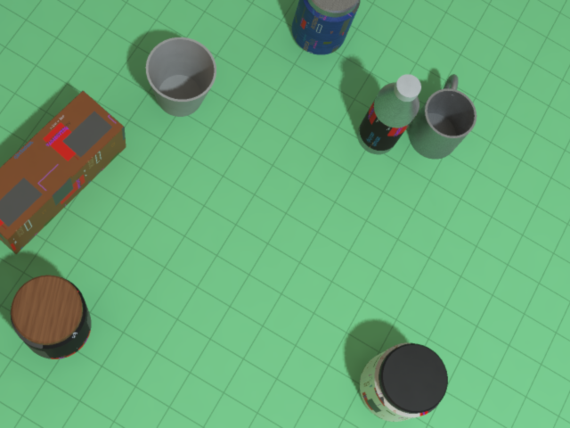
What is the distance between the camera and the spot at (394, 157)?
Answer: 124.0 centimeters.
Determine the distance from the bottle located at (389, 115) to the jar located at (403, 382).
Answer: 32.3 centimeters.
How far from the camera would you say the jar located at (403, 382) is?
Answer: 104.8 centimeters.
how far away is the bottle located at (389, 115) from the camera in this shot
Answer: 112.3 centimeters.
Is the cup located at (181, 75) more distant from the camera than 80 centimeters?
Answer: Yes.
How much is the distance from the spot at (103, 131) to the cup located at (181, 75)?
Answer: 16.2 centimeters.
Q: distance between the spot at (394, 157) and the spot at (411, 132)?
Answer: 4.1 centimeters.
